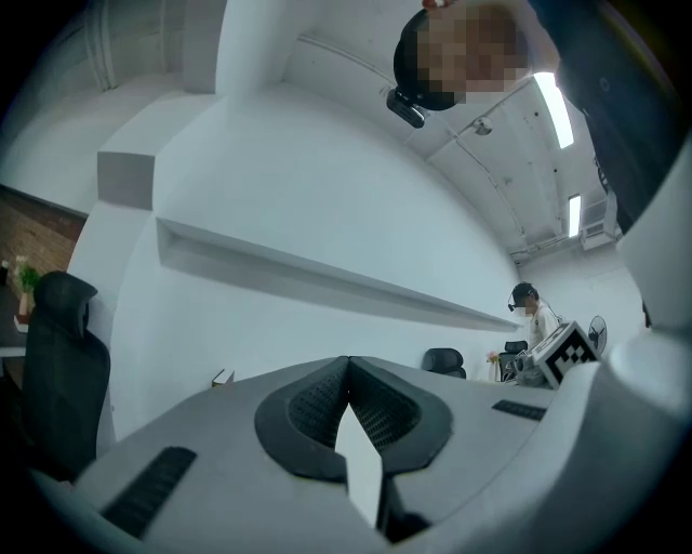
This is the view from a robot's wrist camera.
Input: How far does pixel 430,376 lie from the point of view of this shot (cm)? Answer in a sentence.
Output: The estimated depth of pixel 430,376 from the camera is 7.7 cm.
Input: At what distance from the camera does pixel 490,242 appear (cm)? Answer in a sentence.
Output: Pixel 490,242 is at a depth of 200.7 cm.
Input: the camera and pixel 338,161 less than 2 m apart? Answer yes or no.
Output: yes
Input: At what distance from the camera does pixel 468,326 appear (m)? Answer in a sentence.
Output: The camera sees pixel 468,326 at a depth of 1.413 m.
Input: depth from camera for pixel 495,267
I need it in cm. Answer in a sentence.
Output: Measured from the camera, pixel 495,267 is 188.6 cm away.
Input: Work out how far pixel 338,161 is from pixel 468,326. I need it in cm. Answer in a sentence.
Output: From pixel 338,161 to pixel 468,326 it is 185.8 cm.
